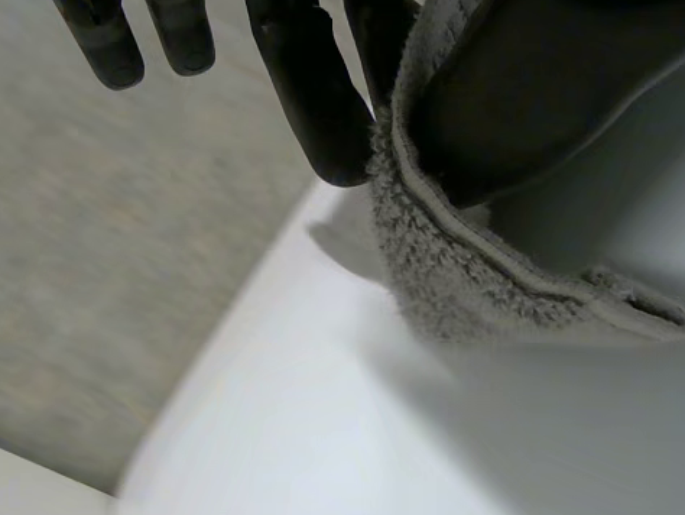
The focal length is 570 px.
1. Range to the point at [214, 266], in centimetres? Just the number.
62.5
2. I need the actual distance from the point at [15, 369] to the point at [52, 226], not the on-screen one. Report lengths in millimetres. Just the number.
149
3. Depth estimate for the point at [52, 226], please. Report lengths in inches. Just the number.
22.5
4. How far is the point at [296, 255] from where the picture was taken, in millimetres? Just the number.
547
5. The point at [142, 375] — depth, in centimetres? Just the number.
61.9
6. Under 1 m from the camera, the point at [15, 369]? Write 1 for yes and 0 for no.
1
